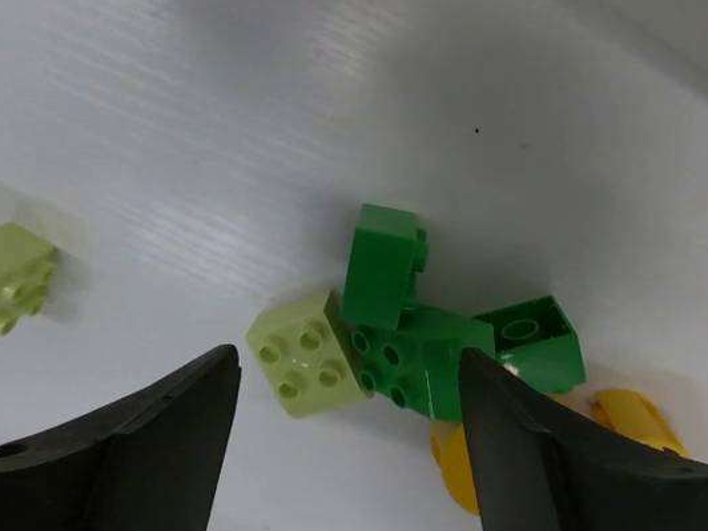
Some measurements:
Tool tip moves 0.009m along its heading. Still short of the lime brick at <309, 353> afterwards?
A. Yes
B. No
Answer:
A
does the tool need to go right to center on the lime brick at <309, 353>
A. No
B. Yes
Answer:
A
